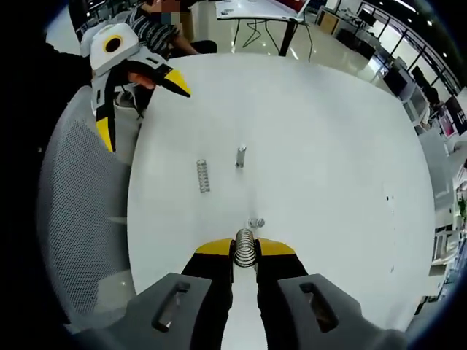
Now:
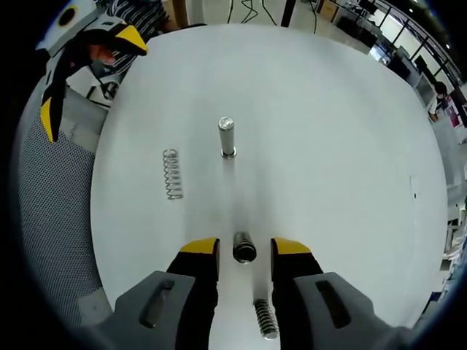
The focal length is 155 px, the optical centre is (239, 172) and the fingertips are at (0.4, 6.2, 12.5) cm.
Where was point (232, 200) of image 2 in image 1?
[240, 203]
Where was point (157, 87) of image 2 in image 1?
[183, 109]
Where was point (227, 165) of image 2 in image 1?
[238, 173]
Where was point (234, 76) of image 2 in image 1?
[243, 102]
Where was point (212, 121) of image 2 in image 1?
[228, 139]
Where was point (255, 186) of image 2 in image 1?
[258, 192]
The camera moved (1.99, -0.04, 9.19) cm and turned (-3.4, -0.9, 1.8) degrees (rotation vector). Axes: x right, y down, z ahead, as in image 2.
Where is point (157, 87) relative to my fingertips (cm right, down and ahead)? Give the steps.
Match in image 1: (183, 109)
Lens distortion: too large to triangulate
Depth ≈ 19.2 cm
Right of the camera ≈ -12.9 cm
Down from the camera ≈ -13.4 cm
Offset = (right, down, depth) - fingertips = (-12.9, -13.4, 19.2) - (0.4, 6.2, 12.5) = (-13.3, -19.6, 6.7) cm
Is that point where the fingertips would close? no
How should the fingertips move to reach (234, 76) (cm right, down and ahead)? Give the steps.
Match in image 1: (243, 102)
Lens distortion: too large to triangulate
Depth ≈ 19.8 cm
Right of the camera ≈ -0.7 cm
Down from the camera ≈ -14.3 cm
Offset = (right, down, depth) - fingertips = (-0.7, -14.3, 19.8) - (0.4, 6.2, 12.5) = (-1.1, -20.5, 7.3) cm
Is that point where the fingertips would close? no
